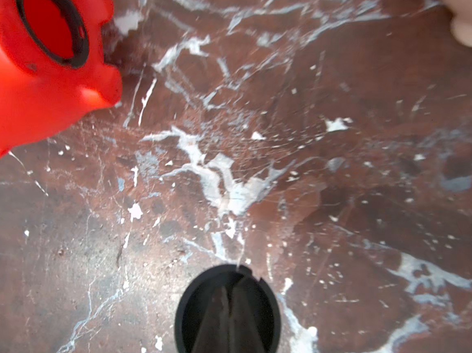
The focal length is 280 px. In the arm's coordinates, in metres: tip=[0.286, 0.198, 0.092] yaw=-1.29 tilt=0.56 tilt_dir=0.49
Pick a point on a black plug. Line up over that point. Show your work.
Black plug: at (189, 314)
Where the gripper would land: (243, 237)
Error right in the picture ≈ -0.013 m
Error up in the picture ≈ -0.005 m
Picture right, in the arm's axes = (cos(yaw), sin(yaw)) = (cos(-1.29), sin(-1.29)) = (0.277, -0.961)
Picture up, in the arm's axes = (-sin(yaw), cos(yaw)) = (0.961, 0.277)
Move = error right × picture right + error up × picture up = -0.013 × (0.277, -0.961) + (-0.005) × (0.961, 0.277) = (-0.008, 0.011) m
New position = tip + move = (0.286, 0.198) + (-0.008, 0.011) = (0.278, 0.209) m
Distance to move = √((-0.008)² + 0.011²) = 0.014 m
Lined up before moving (within 0.02 m)? 0.014 < 0.02, so yes
